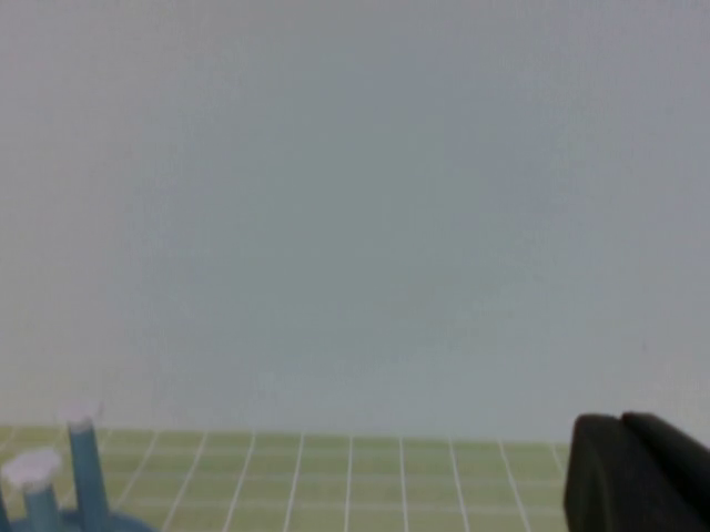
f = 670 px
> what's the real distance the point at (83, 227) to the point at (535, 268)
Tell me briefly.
About 15.5 inches, straight-line.
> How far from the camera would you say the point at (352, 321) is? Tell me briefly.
It's 23.8 inches away.
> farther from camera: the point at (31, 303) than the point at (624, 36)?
Yes
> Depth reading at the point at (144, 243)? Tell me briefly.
The point at (144, 243) sits about 23.2 inches away.
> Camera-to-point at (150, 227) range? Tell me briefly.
Depth: 23.0 inches.
